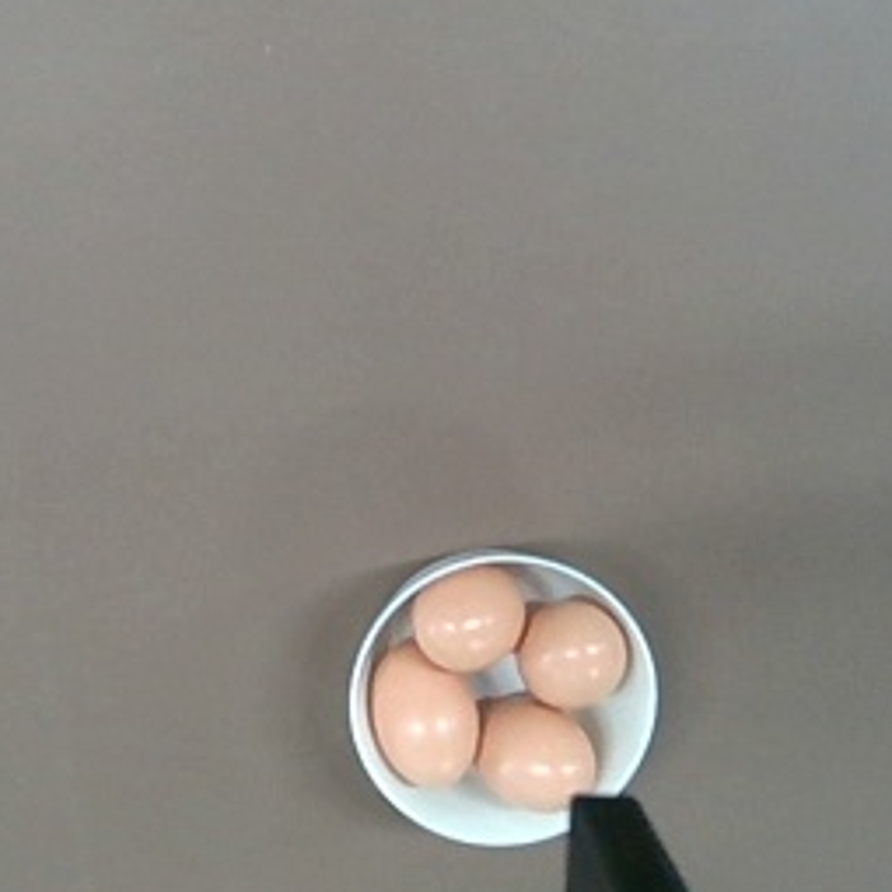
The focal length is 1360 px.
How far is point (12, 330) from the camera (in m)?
0.55
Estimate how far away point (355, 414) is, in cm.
54.8
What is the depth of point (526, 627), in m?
0.53
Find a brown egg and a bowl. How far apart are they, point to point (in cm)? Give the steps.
Brown egg: at (466, 620), depth ≈ 51.0 cm
Bowl: at (459, 813), depth ≈ 53.0 cm
Offset in the image plane ≈ 8.0 cm
Depth offset = 53.0 - 51.0 = 2.0 cm
Distance = √(offset in the image plane² + depth offset²) = √(8.0² + 2.0²) = 8.2 cm
